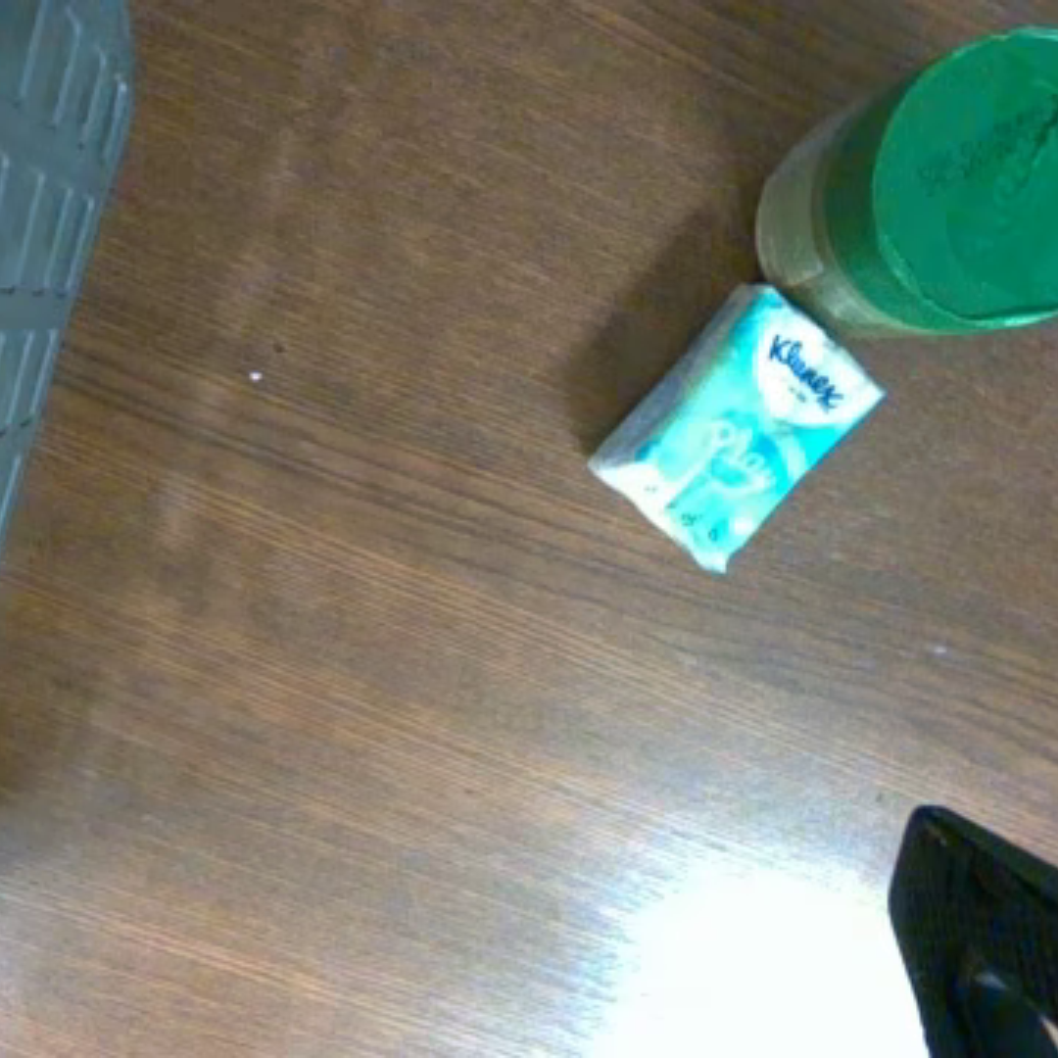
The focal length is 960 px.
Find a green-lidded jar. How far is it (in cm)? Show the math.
Pixel: (953, 216)
Edges: (905, 83), (1026, 325)
Apparent size = √((1026 - 905)² + (325 - 83)²) = 271 px
Actual size ≈ 6.2 cm
Depth = focal length · actual size / apparent size = 960 · 6.2 / 271 = 22.0 cm
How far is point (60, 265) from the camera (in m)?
0.248
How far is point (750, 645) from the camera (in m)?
0.324
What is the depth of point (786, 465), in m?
0.281
